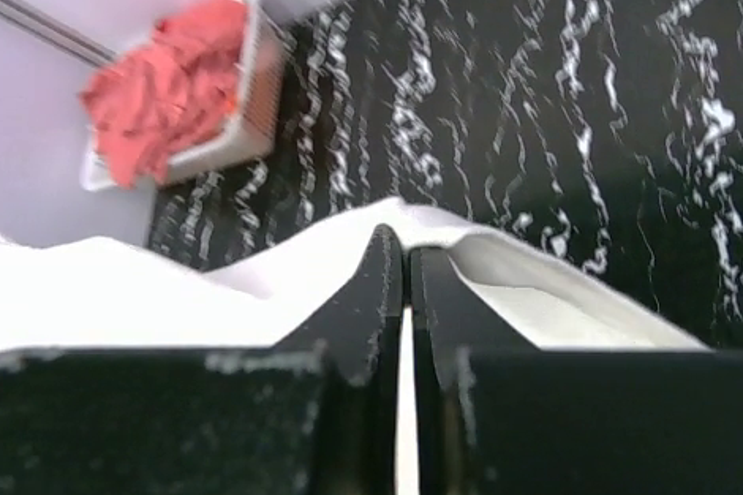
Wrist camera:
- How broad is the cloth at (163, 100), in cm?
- 26.9 cm
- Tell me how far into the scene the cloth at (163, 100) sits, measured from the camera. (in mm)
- 853 mm
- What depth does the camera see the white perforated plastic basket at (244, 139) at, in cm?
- 83.5 cm
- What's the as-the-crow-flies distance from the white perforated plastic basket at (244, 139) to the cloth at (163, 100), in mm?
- 131 mm
